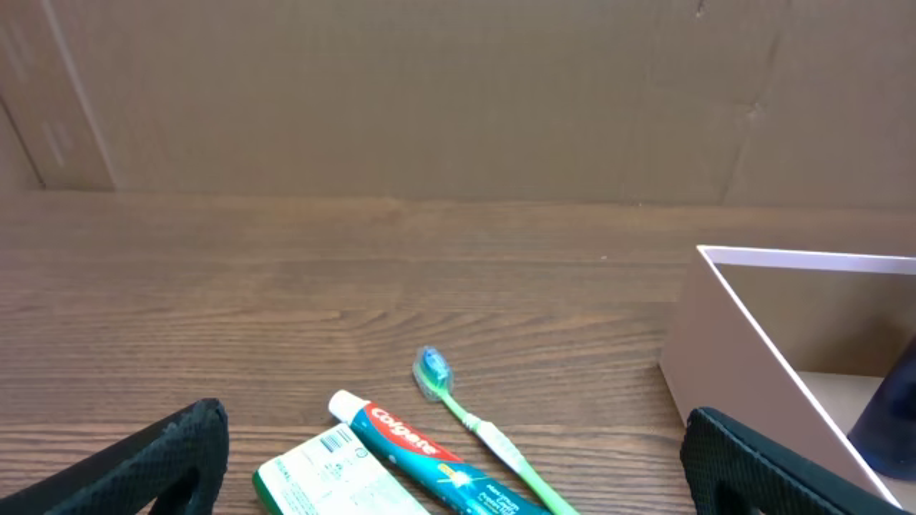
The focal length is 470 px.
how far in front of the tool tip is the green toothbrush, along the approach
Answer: It's 18.5cm.
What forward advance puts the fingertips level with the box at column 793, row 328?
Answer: Around 20.6cm to go.
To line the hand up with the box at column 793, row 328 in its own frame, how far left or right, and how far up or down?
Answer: Move 24.2cm right and 11.9cm down.
